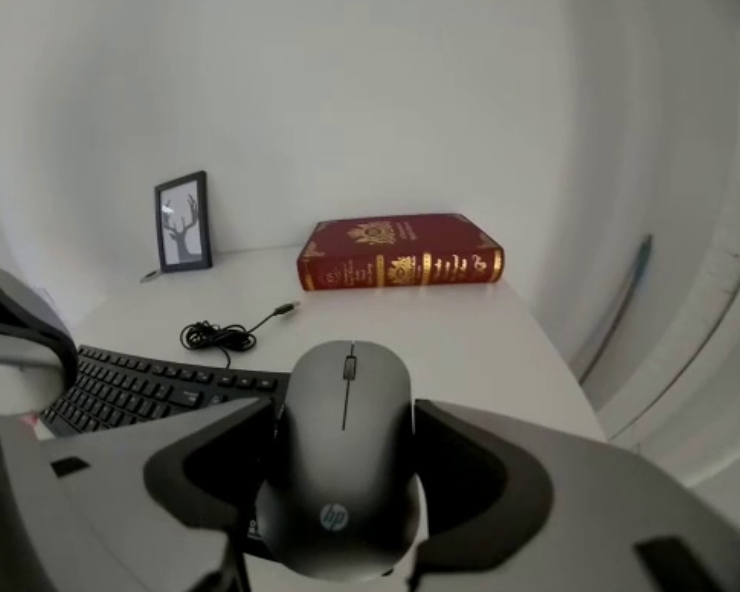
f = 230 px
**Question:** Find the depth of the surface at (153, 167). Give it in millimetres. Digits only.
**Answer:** 343

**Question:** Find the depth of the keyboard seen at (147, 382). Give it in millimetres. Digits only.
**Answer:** 158

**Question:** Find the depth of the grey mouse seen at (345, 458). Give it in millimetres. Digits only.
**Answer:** 73

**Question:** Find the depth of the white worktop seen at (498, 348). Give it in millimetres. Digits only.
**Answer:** 211

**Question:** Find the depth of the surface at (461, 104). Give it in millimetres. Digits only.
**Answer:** 305

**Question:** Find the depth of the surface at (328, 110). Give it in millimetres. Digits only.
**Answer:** 317

